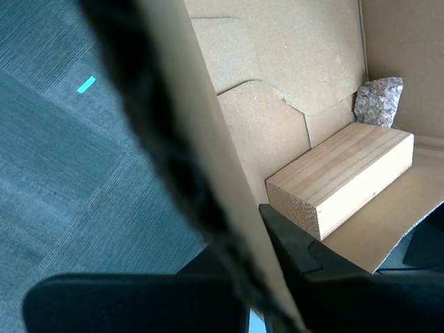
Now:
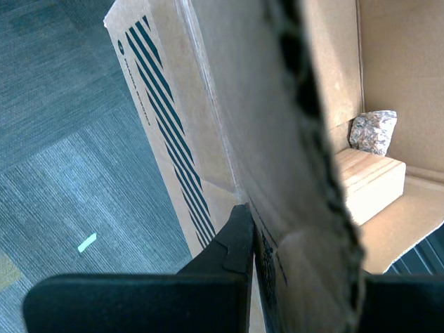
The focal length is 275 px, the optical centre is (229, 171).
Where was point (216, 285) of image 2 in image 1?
on the gripper
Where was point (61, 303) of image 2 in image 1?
on the gripper
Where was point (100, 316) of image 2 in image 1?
on the gripper
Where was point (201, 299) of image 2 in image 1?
on the gripper
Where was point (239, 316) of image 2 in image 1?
on the gripper
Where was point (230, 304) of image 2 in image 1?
on the gripper
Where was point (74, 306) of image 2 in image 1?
on the gripper
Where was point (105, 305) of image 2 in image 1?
on the gripper
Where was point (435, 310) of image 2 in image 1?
on the gripper
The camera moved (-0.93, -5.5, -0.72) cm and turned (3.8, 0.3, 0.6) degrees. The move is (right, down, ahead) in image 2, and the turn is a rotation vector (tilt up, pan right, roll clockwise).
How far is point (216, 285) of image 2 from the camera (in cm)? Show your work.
Same point in image 1: it moves with the camera, so can't triangulate
Depth by eye ≈ 3.3 cm
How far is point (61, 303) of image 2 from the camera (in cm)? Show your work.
Same point in image 1: it moves with the camera, so can't triangulate
Depth by eye ≈ 3.4 cm
